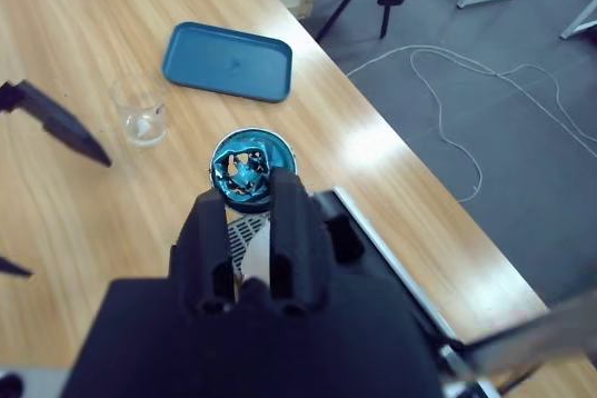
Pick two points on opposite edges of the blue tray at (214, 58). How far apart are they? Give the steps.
True size: about 23.6 cm
Edge pixels: (168, 49), (290, 74)
Size in the image = sqrt((290 - 168)^2 + (74 - 49)^2) = 125 px
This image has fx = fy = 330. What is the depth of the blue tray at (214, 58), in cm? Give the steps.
Depth = focal length * true size / size in the image = 330 * 23.6 / 125 = 62.3 cm
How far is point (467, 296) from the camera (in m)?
0.48
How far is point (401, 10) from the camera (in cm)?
226.2
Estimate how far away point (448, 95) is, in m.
1.92
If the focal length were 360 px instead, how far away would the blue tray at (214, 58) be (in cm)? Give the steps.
Depth = focal length * true size / size in the image = 360 * 23.6 / 125 = 68.0 cm
